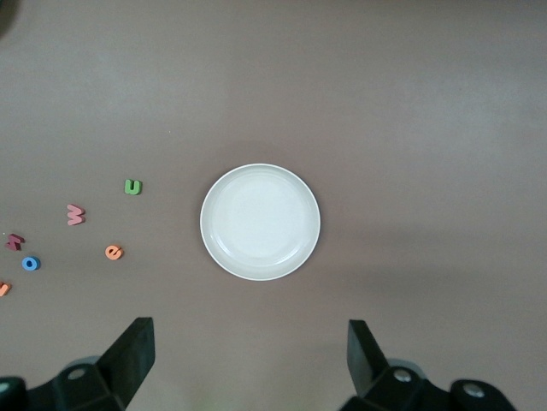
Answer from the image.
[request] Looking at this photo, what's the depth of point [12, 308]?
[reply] 59.8 cm
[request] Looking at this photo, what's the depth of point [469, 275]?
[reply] 59.1 cm
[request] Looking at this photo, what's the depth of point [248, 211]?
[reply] 56.4 cm
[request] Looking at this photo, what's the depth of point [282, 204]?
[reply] 56.2 cm
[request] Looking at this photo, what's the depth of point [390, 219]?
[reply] 57.4 cm
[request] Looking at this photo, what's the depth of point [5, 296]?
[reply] 59.4 cm
